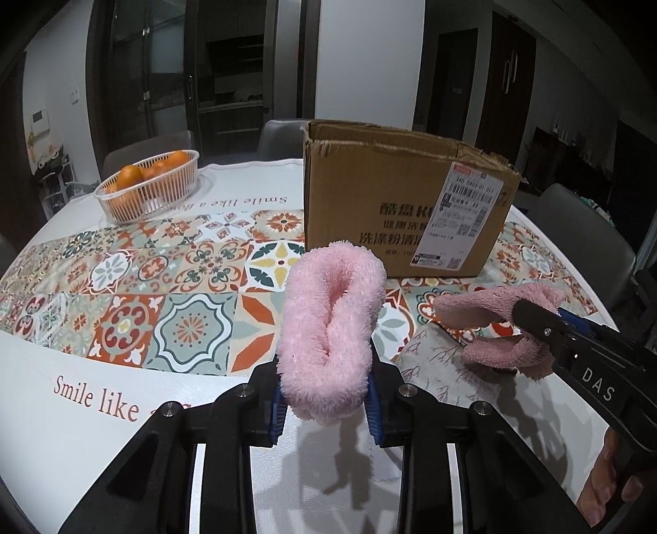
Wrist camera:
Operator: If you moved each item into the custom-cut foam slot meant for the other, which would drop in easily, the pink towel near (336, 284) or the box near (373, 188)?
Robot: The pink towel
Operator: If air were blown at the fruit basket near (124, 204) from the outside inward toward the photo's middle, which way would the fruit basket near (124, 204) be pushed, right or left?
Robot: Right
